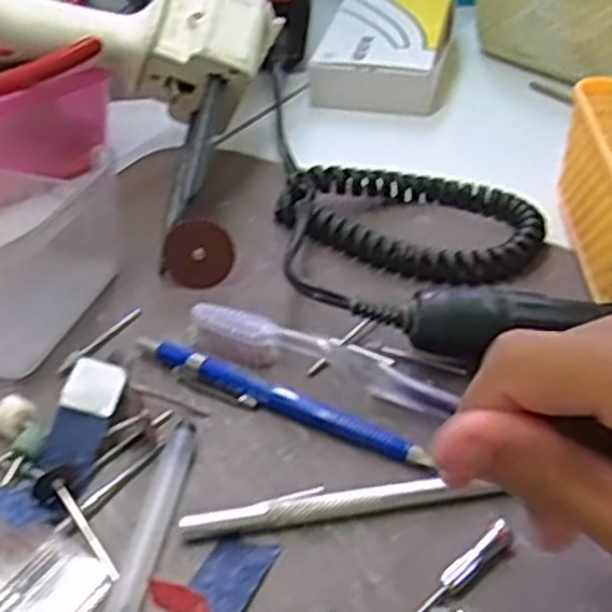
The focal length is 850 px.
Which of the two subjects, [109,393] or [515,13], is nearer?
[109,393]

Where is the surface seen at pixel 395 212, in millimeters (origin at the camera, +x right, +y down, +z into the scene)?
(46, -49, 439)

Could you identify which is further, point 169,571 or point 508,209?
point 508,209

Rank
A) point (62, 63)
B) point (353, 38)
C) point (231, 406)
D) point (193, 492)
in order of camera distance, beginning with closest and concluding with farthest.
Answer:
point (193, 492) → point (231, 406) → point (62, 63) → point (353, 38)

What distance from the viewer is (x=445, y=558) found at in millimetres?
272

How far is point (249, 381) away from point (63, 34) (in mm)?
206

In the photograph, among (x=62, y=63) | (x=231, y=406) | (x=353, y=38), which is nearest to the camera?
(x=231, y=406)

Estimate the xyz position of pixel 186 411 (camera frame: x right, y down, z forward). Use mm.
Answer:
(-46, 40, 326)

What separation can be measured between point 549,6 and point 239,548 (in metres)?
0.42

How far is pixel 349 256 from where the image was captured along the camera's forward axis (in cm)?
40.7

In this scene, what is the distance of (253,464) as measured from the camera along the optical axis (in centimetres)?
30.9

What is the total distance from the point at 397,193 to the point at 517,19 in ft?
0.68

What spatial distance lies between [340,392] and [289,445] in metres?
0.04

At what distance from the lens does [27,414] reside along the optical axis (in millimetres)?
318

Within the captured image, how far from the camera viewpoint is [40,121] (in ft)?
1.52

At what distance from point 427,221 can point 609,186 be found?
0.10 m

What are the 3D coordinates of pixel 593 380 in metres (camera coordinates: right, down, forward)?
(0.064, 0.016, 0.187)

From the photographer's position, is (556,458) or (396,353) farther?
(396,353)

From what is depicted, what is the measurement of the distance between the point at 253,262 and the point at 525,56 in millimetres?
286

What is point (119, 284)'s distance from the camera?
0.39 meters

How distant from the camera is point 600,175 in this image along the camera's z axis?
0.36 metres

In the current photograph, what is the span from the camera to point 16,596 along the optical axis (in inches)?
10.18

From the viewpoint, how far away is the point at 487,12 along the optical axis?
1.905 ft
